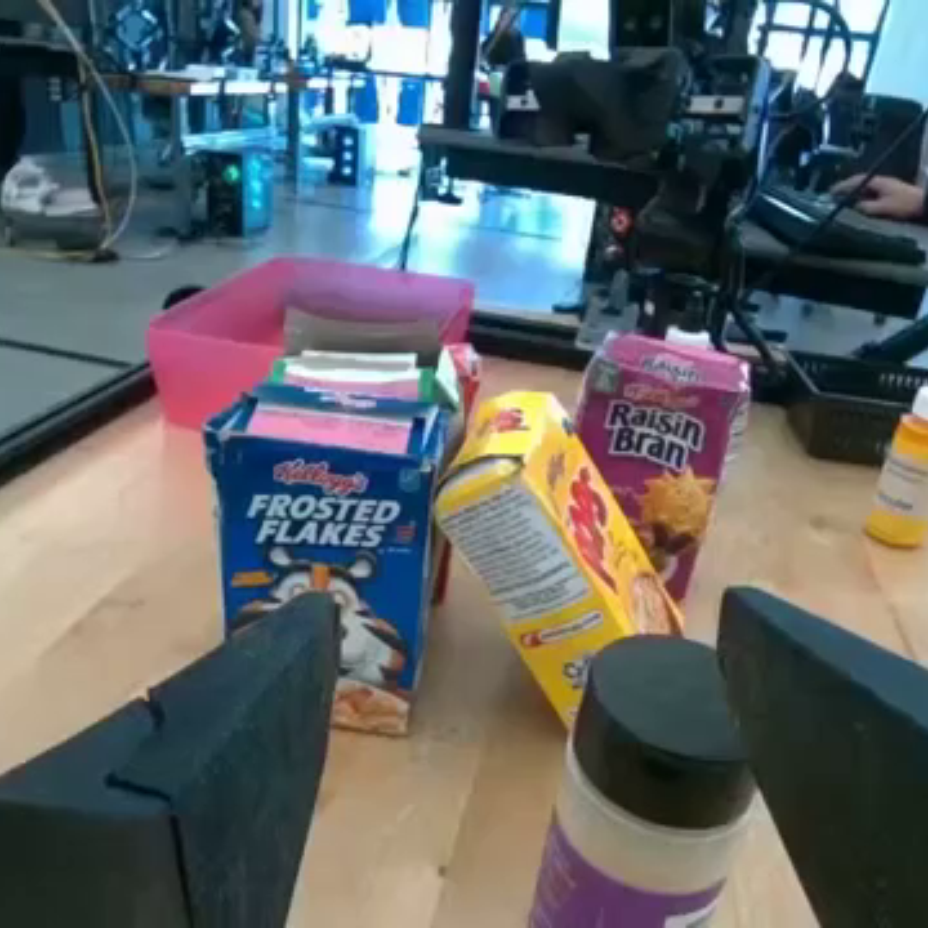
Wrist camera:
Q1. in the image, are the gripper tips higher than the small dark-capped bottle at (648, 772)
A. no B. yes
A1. B. yes

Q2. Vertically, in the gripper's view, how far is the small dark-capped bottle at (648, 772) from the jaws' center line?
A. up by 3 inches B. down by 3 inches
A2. B. down by 3 inches

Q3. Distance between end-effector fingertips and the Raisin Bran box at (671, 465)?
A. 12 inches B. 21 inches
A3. A. 12 inches

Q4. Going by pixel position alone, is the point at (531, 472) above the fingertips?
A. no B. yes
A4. B. yes

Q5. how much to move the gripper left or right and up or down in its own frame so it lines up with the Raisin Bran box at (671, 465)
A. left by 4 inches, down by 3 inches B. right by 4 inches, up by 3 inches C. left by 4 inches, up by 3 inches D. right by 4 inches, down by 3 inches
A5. D. right by 4 inches, down by 3 inches

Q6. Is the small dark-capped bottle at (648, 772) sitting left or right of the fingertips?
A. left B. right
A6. B. right

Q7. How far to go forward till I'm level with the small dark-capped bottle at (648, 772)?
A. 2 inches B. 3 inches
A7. A. 2 inches

